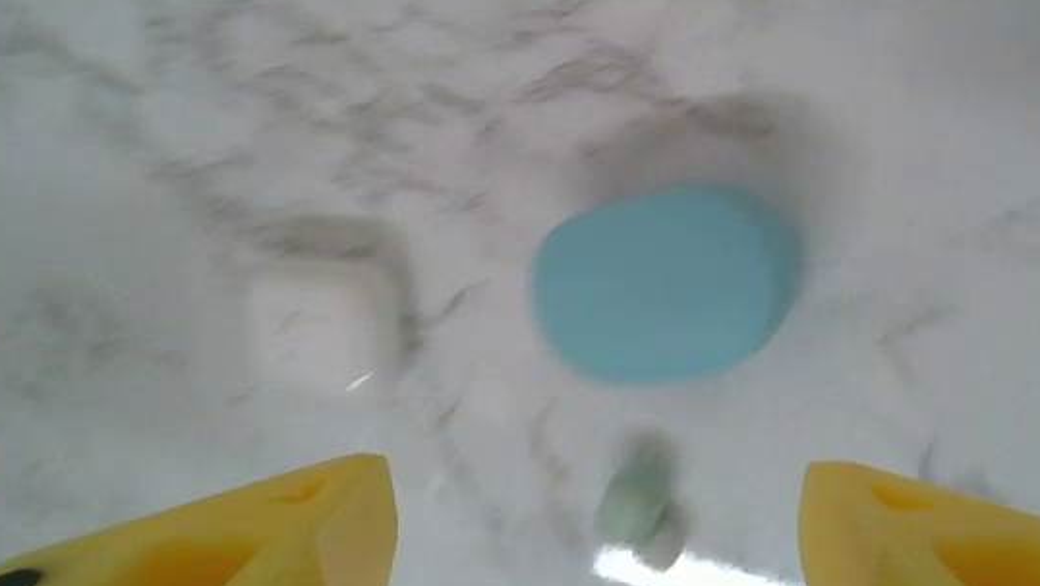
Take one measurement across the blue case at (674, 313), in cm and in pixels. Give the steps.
Actual span ≈ 3.9 cm
Endpoints: (648, 195), (689, 378)
Span in the image = sqrt((689 - 648)^2 + (378 - 195)^2) = 188 px
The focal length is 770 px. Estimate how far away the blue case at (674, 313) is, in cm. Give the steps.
Distance from the camera = focal length * actual span / span in the image = 770 * 3.9 / 188 = 16.0 cm
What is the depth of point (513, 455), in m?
0.22
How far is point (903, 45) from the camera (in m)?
0.15
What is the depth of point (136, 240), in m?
0.31
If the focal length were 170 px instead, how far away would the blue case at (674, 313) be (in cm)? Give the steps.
Distance from the camera = focal length * actual span / span in the image = 170 * 3.9 / 188 = 3.5 cm
